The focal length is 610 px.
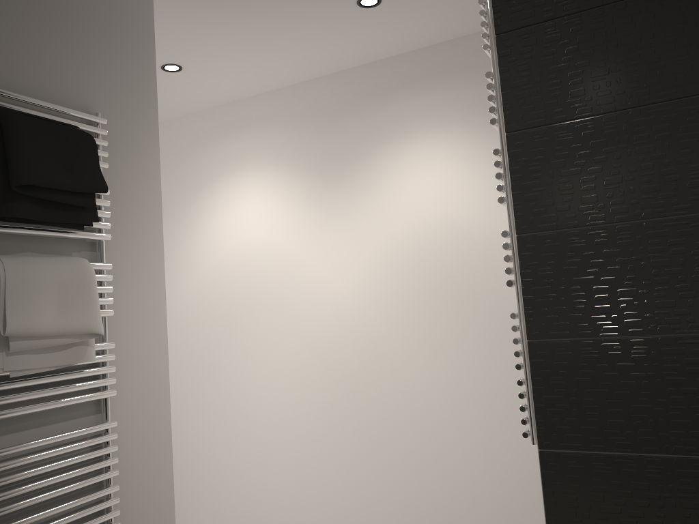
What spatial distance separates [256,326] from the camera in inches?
137

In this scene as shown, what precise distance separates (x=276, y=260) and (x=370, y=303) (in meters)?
0.63

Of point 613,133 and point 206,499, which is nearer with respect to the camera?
point 613,133

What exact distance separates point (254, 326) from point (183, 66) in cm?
147

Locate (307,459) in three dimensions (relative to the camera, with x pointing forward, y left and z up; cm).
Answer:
(326, 23, -117)

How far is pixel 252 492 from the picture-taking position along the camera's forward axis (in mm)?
3416

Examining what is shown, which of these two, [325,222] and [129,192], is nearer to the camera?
[129,192]

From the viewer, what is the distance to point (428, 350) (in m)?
2.97

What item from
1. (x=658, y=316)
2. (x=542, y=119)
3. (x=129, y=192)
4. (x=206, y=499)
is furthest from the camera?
(x=206, y=499)

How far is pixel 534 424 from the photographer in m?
1.63

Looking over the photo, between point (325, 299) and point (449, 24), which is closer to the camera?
point (449, 24)

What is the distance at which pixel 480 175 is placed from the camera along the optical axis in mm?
2898

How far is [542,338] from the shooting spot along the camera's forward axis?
1.57 meters

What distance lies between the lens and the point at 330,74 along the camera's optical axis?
333cm

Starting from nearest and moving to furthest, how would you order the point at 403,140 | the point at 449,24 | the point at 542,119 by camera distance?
the point at 542,119
the point at 449,24
the point at 403,140

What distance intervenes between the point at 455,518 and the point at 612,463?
1.59m

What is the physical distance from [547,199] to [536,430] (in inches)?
23.8

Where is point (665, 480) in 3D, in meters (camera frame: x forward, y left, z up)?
(1.42, -0.74, -0.56)

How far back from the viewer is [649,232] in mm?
1469

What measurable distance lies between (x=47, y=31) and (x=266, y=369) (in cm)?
216

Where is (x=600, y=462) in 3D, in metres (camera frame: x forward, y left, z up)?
(1.49, -0.62, -0.54)

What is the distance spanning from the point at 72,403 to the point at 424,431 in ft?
5.86

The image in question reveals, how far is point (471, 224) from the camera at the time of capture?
291 centimetres
